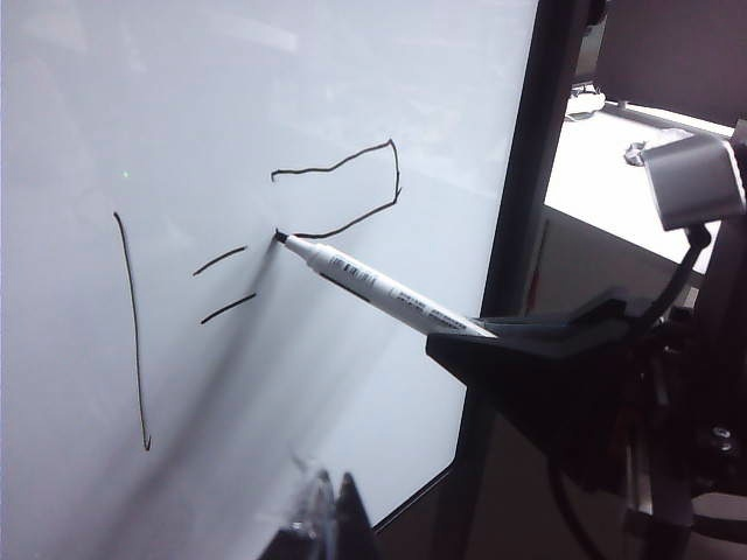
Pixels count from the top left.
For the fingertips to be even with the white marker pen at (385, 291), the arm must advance 5.7 inches.
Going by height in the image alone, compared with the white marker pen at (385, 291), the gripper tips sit lower.
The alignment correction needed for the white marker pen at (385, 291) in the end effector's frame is 0.4 inches right and 1.7 inches down.
